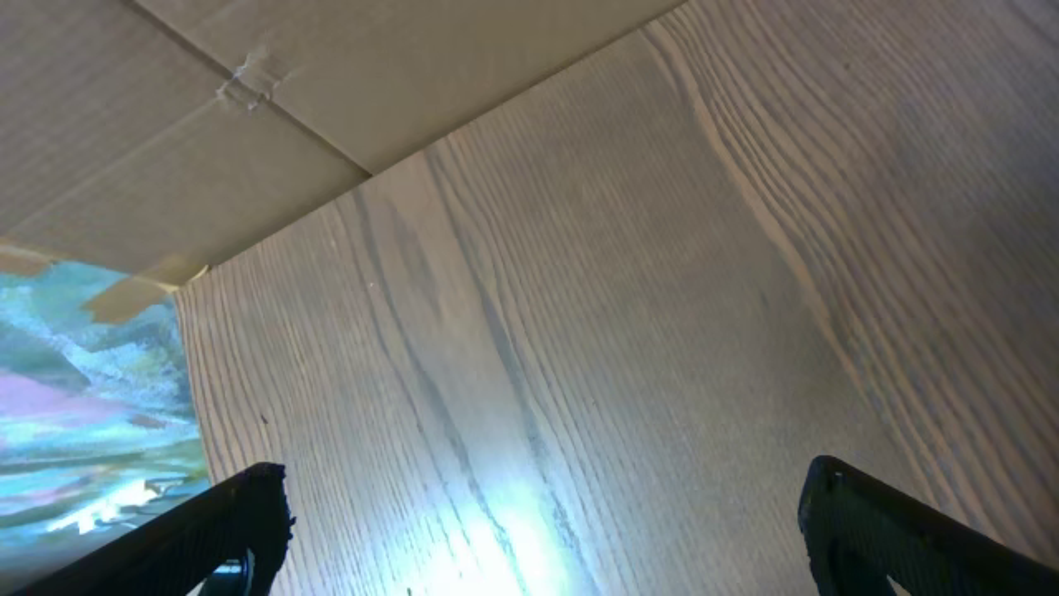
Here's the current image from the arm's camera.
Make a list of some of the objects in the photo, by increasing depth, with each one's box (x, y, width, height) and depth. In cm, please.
brown cardboard box: [0, 0, 364, 283], 32.3 cm
brown cardboard box: [137, 0, 541, 172], 35.2 cm

